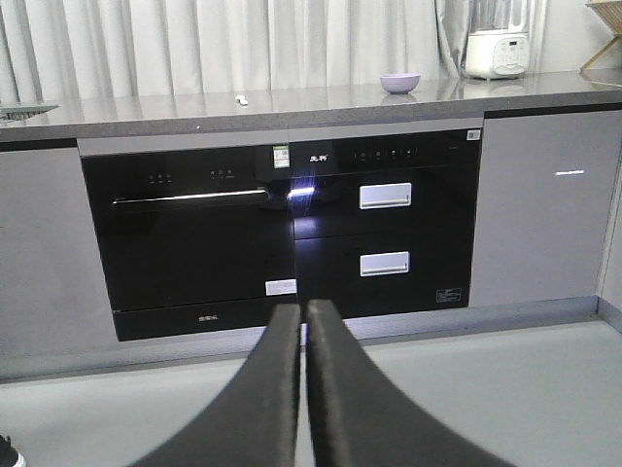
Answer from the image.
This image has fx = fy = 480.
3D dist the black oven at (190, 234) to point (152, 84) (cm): 77
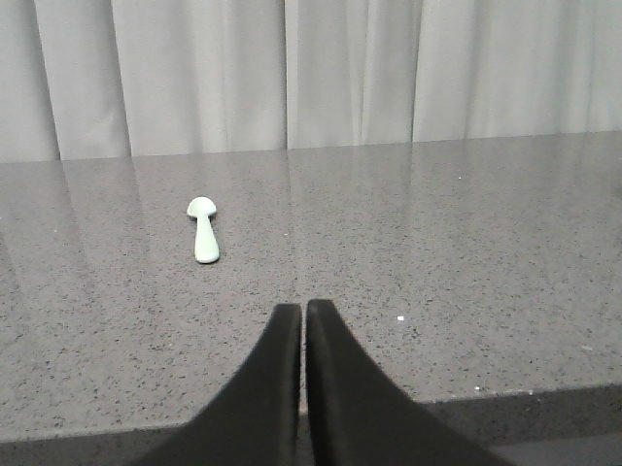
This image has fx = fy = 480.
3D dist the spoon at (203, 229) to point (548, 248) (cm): 33
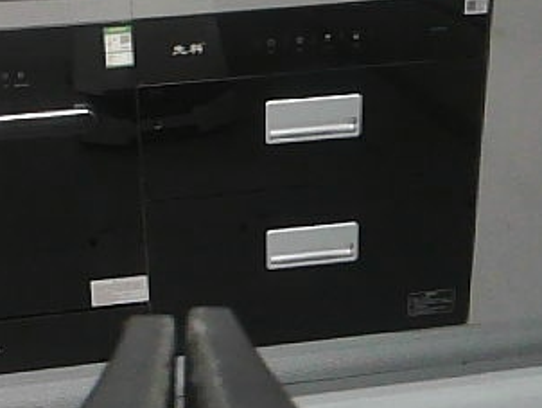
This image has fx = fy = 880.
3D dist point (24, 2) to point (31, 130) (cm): 20
